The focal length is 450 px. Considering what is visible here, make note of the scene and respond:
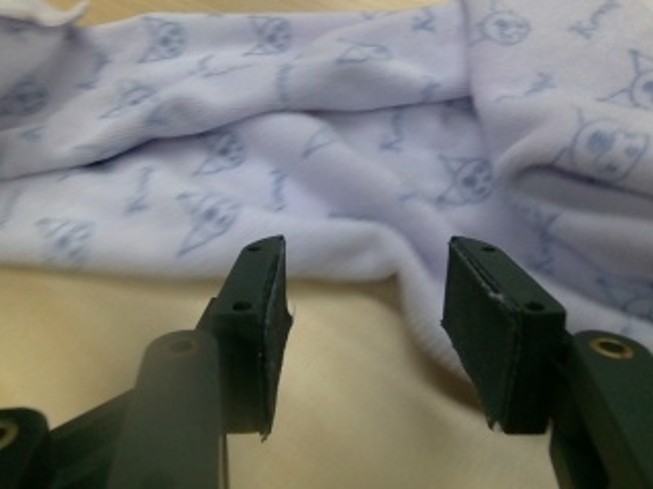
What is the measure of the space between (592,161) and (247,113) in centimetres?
12.9

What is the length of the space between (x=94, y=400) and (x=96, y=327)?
2.7cm

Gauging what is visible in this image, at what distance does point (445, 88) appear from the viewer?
183 millimetres

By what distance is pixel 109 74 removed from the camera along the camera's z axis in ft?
0.722

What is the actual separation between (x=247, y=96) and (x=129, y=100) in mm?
60

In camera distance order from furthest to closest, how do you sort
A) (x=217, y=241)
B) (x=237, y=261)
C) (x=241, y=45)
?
(x=241, y=45)
(x=217, y=241)
(x=237, y=261)

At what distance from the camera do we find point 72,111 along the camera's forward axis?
205 millimetres

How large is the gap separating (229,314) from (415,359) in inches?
3.46

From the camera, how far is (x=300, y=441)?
133 mm

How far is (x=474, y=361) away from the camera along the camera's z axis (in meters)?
0.085

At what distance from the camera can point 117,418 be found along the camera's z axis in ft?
0.204

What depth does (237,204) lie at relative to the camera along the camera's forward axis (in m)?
0.172

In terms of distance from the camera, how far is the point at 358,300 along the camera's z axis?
15.7 centimetres

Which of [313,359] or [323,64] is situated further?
[323,64]

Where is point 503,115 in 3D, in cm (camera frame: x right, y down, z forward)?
(6.2, -4.5, 15.4)

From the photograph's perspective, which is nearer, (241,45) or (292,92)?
(292,92)

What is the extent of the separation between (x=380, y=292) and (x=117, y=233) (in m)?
0.103

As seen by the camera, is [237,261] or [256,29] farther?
[256,29]

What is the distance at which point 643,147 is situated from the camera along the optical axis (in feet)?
0.363

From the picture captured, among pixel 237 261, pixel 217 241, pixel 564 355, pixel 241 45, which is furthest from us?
pixel 241 45

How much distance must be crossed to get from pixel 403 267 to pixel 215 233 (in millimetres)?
70

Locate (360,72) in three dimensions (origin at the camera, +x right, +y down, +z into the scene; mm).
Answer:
(14, -71, 183)

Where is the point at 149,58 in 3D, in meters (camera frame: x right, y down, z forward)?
(-0.091, -0.096, 0.228)
